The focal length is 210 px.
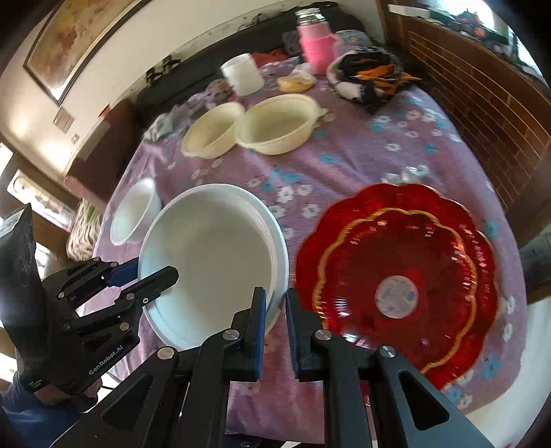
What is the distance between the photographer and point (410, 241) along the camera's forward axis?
0.190m

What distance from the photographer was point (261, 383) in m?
0.188

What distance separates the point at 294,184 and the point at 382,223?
0.134 meters

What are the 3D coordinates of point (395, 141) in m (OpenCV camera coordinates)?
(0.188, -0.146, 0.257)

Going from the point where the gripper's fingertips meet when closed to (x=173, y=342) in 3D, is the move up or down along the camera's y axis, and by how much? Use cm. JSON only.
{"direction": "down", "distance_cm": 4.4}

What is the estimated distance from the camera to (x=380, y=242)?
203mm

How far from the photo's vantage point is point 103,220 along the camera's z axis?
50.9cm

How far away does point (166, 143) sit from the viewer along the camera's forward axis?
1.793 feet

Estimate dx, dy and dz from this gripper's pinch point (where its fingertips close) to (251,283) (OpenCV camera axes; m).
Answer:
(-0.017, -0.002, 0.029)

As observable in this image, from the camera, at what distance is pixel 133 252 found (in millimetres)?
382

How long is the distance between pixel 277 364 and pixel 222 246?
13.8cm

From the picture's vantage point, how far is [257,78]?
17.67 inches

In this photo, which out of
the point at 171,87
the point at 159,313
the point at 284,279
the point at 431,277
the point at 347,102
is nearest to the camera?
the point at 284,279

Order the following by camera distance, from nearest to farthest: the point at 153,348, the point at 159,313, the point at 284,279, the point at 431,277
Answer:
the point at 284,279
the point at 159,313
the point at 431,277
the point at 153,348

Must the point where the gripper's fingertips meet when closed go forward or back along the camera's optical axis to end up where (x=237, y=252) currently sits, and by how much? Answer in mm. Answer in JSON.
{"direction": "forward", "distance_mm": 37}

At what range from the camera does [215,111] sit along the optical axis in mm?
386

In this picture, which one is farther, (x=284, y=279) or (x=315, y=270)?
(x=315, y=270)

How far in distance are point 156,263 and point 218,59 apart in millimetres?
1604

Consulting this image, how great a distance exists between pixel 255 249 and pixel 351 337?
12.6cm

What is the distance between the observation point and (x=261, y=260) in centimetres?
15.5

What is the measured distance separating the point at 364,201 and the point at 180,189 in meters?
0.350

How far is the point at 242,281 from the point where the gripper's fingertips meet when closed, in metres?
0.040

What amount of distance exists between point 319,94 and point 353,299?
402mm

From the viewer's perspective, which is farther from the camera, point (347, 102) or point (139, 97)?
point (139, 97)

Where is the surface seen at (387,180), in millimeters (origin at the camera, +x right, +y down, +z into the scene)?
(146, -73, 232)

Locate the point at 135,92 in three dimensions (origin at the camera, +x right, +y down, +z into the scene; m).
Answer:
(-1.258, -1.342, 1.292)

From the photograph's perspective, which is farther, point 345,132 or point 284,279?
point 345,132
